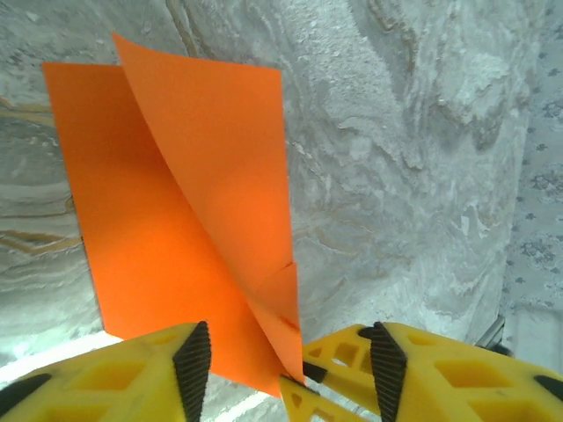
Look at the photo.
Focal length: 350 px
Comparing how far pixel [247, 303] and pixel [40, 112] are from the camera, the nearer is pixel [40, 112].
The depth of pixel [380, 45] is twenty-two centimetres.
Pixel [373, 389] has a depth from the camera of fifteen centimetres.
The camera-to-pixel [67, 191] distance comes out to eleven centimetres.
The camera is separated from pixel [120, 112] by twelve centimetres.
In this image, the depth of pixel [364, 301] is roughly twenty-six centimetres.
